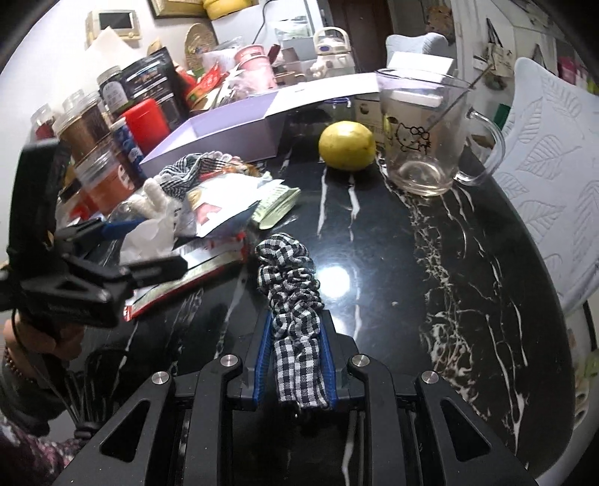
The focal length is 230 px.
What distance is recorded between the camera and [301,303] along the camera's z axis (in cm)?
10.9

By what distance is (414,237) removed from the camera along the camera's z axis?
162 mm

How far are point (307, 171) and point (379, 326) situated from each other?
18.9 centimetres

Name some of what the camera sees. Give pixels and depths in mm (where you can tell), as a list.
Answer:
- glass mug [427, 142]
- black-and-white checked scrunchie [288, 277]: 115 mm
- lemon [346, 146]: 196 mm
- pale cushioned chair [554, 168]
- black marble table [431, 280]: 136 mm

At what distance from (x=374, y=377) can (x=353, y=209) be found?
15.5 centimetres

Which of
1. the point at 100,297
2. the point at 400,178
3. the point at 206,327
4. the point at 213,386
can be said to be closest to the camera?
the point at 213,386

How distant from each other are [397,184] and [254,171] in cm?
15.1

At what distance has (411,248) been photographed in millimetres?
156

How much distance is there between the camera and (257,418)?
0.106 metres

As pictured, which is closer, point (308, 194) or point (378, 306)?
point (378, 306)

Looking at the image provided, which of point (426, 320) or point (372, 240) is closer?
point (426, 320)

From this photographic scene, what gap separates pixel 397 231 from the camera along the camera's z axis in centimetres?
17.0

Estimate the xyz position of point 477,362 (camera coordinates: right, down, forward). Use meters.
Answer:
(0.108, 0.064, 0.094)

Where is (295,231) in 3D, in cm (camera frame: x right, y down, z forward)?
(0.0, -2.0, 19.3)

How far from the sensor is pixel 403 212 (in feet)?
0.596

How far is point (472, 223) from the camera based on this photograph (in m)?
0.156

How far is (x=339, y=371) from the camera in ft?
0.233

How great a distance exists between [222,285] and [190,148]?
0.223 m
